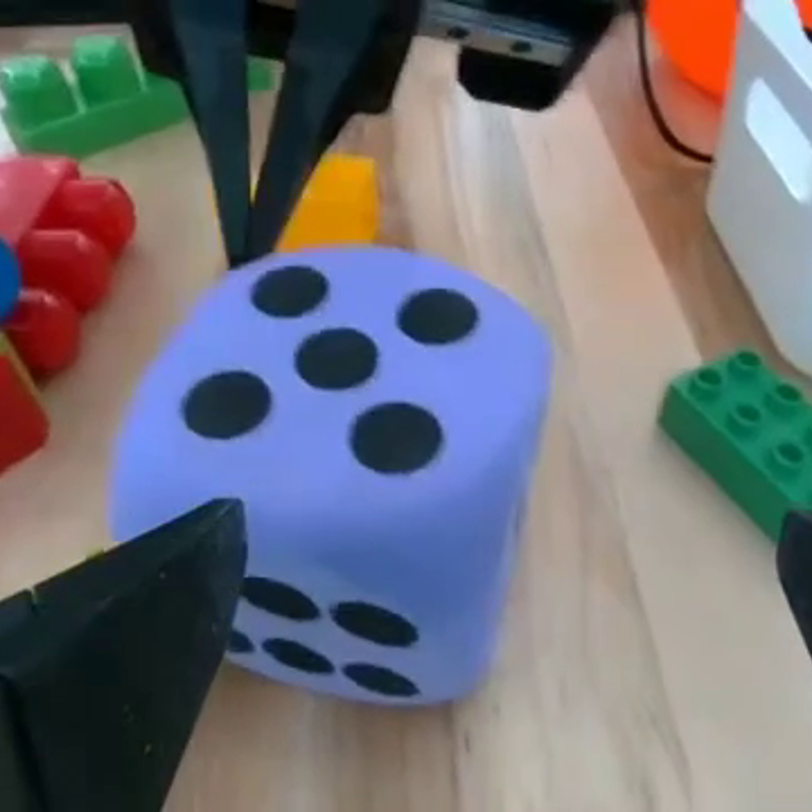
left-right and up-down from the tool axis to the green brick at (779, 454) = Right by 8.2 cm / down by 2.9 cm
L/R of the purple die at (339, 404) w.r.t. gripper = Left
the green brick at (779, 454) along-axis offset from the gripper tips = 9.3 cm
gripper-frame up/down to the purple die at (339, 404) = Up by 0.9 cm
